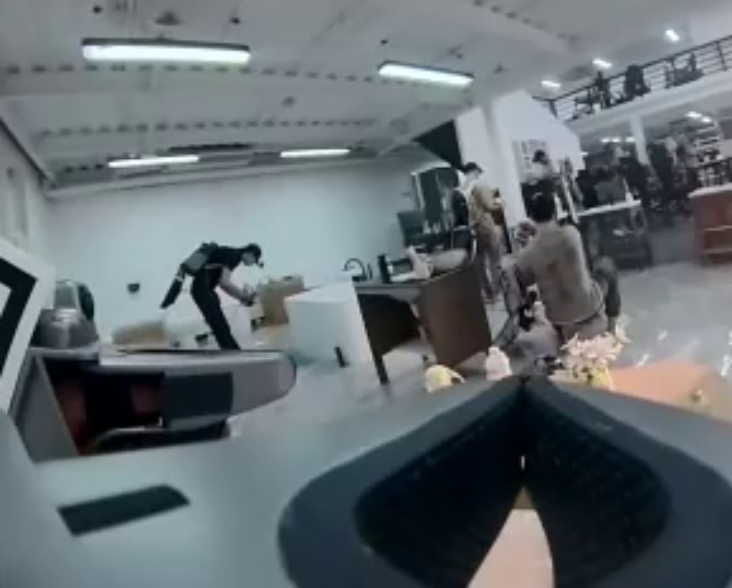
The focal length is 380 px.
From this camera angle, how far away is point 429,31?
2953 mm

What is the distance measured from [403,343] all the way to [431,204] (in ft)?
9.55

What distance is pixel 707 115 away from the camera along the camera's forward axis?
3067 millimetres

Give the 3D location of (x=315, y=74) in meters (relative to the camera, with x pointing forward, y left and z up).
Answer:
(3.681, 0.652, 2.154)

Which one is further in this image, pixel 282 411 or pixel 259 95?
pixel 259 95

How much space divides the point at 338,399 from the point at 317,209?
3254mm

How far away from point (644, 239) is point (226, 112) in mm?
4935

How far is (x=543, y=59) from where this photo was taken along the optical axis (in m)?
3.43

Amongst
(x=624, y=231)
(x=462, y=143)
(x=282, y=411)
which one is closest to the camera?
(x=282, y=411)

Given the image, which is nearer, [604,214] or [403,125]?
[604,214]

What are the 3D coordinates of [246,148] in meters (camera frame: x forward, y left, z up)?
(5.162, 1.675, 1.834)

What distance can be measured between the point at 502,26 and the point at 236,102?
2.97 meters

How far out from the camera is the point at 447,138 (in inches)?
186.23

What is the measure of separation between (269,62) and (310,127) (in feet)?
6.02

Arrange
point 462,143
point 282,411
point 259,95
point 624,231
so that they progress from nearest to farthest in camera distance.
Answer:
point 282,411
point 624,231
point 259,95
point 462,143

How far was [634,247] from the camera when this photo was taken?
130.55 inches

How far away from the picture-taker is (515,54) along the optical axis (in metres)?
3.50

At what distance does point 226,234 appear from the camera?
537.5cm

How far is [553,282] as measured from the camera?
219.0 cm

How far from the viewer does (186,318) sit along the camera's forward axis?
19.264ft

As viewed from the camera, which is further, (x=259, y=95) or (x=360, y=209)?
(x=360, y=209)

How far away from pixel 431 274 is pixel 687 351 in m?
1.54

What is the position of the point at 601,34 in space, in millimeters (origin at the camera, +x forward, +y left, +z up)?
(2837, -2293, 2701)
